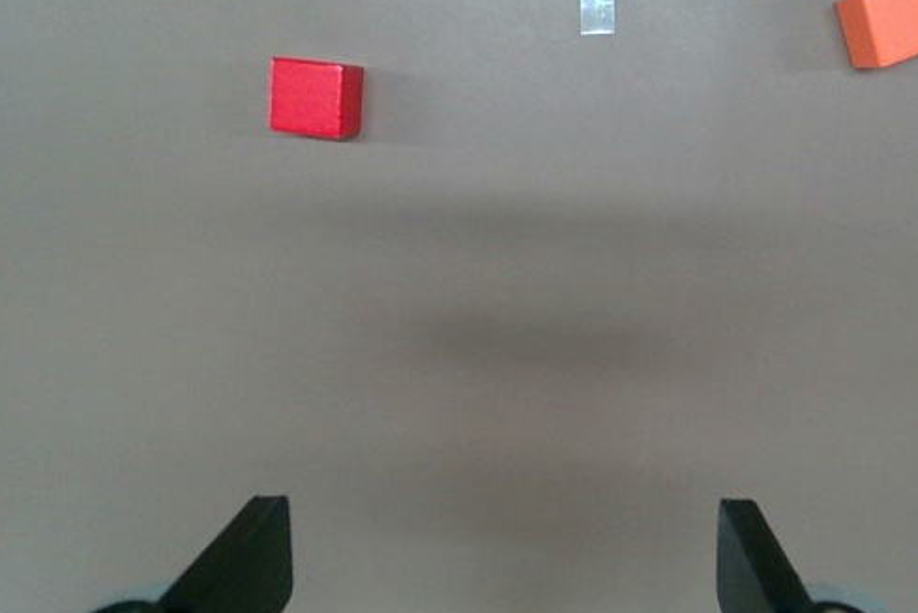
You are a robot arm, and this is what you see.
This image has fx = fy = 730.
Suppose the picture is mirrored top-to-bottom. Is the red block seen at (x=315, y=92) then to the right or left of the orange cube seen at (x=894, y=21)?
Left.
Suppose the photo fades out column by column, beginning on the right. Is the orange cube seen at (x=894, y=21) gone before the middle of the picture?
Yes.
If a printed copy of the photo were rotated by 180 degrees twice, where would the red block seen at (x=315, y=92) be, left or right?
Left.
